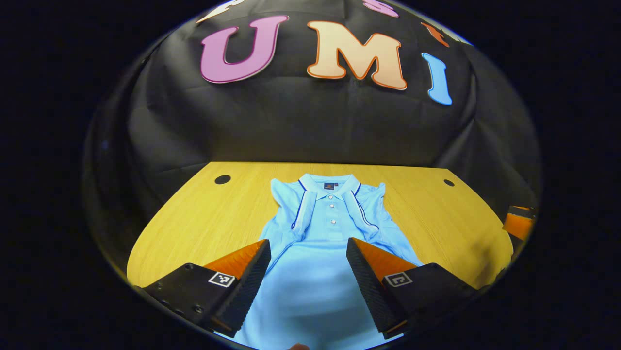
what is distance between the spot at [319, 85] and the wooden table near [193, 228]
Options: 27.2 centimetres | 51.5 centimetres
51.5 centimetres
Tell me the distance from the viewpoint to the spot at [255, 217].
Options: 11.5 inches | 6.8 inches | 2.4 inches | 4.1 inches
11.5 inches
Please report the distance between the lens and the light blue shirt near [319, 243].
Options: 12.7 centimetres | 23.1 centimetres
23.1 centimetres
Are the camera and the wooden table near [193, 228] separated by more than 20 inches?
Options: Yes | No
No
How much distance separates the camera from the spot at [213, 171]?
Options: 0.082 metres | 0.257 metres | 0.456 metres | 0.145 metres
0.456 metres
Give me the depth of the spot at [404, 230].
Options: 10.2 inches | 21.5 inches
10.2 inches
